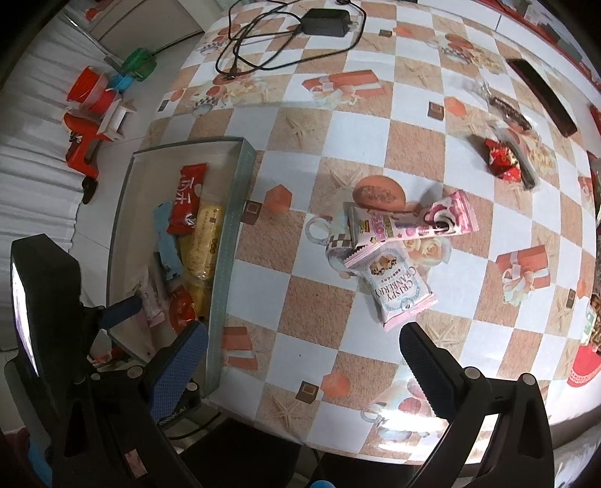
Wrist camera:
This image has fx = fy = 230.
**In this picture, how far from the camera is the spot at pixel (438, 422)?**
About 18.2 centimeters.

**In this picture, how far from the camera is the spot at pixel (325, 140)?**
About 22.9 centimeters.

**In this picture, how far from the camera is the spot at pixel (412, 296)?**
About 18.8 centimeters.

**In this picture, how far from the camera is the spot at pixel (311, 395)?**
About 22.0 centimeters.

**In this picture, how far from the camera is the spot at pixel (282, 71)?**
About 24.6 centimeters.

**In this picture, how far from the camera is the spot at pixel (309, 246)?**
About 22.9 centimeters.

